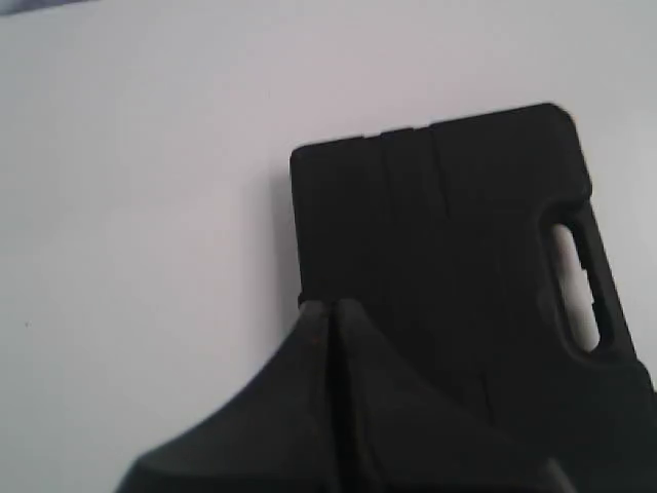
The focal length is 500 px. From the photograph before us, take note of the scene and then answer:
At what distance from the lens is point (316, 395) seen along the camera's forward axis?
0.077 meters

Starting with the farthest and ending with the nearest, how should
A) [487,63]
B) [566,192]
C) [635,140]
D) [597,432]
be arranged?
[487,63] > [635,140] > [566,192] > [597,432]

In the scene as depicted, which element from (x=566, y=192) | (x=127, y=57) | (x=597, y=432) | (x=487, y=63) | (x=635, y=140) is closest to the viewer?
(x=597, y=432)

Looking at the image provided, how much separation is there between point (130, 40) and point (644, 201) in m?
0.485

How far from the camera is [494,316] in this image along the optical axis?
0.334 m

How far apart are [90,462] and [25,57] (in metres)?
0.400

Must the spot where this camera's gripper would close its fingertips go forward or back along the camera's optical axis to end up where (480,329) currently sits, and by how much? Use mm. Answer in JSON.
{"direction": "forward", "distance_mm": 213}

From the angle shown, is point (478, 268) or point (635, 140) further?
point (635, 140)

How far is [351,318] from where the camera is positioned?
0.348ft

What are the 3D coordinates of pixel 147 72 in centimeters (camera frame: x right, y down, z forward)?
(-17.5, -14.8, 49.7)

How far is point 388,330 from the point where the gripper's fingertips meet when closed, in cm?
22.8

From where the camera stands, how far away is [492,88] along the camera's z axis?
1.430 ft

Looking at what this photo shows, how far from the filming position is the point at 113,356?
0.423m

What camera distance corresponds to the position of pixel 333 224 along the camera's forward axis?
36.9cm

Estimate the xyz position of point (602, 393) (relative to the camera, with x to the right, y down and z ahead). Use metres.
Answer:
(0.168, 0.104, 0.311)

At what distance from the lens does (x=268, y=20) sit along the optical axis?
19.43 inches

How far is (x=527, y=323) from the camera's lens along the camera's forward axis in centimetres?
33.0

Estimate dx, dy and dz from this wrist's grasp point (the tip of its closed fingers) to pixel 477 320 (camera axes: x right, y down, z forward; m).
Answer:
(0.098, 0.032, 0.215)

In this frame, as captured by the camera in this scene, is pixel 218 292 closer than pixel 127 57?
Yes

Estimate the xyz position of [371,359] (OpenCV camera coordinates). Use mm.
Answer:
(8, 24, 88)

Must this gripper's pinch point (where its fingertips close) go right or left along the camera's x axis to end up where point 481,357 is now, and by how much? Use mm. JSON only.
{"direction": "right", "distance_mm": 98}

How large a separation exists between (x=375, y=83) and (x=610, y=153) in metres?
0.201

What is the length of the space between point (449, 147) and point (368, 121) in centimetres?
9.7

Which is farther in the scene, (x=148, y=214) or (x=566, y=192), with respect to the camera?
(x=148, y=214)

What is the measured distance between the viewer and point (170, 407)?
405mm

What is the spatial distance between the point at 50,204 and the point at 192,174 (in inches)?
5.40

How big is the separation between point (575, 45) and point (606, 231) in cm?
16.5
